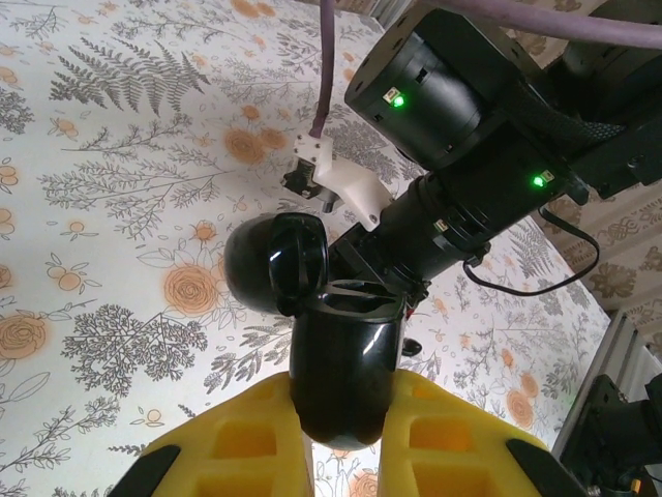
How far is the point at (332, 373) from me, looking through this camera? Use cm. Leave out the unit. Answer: 6.9
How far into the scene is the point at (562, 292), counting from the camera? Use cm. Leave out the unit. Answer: 61.8
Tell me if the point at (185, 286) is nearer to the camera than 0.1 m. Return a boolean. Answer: false
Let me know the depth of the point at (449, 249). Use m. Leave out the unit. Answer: 0.239
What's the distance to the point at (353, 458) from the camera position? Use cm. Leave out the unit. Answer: 30.1
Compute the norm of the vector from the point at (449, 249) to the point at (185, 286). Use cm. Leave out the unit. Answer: 19.2
